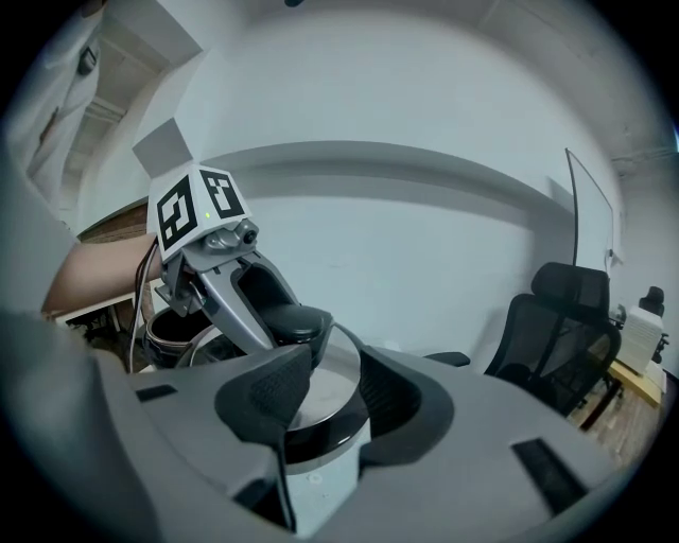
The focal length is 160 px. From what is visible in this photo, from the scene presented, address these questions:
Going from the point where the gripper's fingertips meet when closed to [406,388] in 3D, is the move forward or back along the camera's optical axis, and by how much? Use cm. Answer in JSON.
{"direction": "back", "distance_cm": 4.4}

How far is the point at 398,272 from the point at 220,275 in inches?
24.69

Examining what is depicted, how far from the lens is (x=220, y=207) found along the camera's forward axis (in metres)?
0.12

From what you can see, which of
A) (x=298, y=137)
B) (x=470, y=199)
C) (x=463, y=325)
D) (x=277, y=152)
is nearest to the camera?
(x=298, y=137)

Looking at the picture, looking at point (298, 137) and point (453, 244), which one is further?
point (453, 244)

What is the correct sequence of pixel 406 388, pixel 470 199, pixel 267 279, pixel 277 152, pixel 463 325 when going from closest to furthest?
1. pixel 406 388
2. pixel 267 279
3. pixel 277 152
4. pixel 470 199
5. pixel 463 325

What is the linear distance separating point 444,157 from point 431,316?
2.153ft

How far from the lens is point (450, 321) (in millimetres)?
657

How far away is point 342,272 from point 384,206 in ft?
1.05

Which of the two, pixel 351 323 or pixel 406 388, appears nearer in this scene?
pixel 406 388

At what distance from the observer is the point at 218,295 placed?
111mm

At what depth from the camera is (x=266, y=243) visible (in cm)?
66.2

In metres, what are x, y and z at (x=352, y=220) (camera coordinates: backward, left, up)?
(-0.627, -0.055, 0.197)

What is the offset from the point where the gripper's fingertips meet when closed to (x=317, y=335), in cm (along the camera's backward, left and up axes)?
(-4.2, 1.4, -1.2)

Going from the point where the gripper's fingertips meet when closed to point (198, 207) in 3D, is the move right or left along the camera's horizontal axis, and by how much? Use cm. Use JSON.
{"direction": "left", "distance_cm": 10.1}

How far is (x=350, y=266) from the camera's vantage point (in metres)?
0.65

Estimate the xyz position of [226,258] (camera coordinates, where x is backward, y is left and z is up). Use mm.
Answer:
(-138, 110, 11)

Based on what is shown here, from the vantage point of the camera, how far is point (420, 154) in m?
0.46

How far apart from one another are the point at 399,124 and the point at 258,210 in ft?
2.14

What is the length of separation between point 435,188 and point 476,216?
0.805 ft

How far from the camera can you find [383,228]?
0.62 metres

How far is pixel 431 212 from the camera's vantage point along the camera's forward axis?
600 mm

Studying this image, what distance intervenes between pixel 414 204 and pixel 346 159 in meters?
0.33

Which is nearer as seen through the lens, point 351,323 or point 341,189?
point 341,189

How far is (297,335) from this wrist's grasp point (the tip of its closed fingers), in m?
0.04

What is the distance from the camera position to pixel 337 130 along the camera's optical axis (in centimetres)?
43.2

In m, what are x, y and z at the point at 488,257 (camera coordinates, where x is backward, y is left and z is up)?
(-0.603, -0.717, 0.057)
